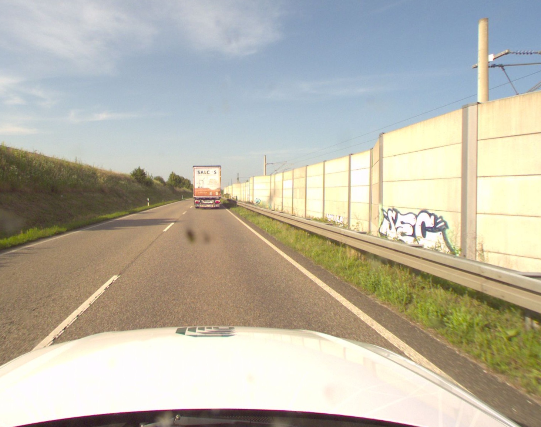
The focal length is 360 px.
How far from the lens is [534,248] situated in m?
10.2

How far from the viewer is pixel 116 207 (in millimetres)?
32693

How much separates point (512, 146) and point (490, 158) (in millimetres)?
573

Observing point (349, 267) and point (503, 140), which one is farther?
point (503, 140)

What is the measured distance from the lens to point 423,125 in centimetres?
1338

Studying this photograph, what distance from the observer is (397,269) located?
6.94 metres

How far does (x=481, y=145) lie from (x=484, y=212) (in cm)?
180

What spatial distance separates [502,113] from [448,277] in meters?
7.57

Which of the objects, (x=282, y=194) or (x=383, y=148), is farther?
(x=282, y=194)

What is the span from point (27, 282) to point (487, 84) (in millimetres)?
15012

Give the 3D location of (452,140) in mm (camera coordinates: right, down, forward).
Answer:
(5284, -2222, 12043)

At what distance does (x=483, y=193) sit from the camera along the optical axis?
36.5 ft

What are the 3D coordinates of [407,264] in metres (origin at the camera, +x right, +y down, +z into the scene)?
(1.92, 0.72, 5.89)

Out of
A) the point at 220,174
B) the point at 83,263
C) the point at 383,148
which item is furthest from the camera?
the point at 220,174

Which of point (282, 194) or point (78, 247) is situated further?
point (282, 194)

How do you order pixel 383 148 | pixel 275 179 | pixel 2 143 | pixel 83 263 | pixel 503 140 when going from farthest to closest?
1. pixel 275 179
2. pixel 2 143
3. pixel 383 148
4. pixel 503 140
5. pixel 83 263

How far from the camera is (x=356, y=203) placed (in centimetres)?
2360

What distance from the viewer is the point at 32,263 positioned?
7171 millimetres

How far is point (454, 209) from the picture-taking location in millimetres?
12046

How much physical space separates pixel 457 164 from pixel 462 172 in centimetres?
35

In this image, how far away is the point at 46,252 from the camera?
28.5 feet

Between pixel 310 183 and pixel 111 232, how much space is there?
21967mm

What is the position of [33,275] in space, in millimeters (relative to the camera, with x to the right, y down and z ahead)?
(-4511, 1185, 6165)
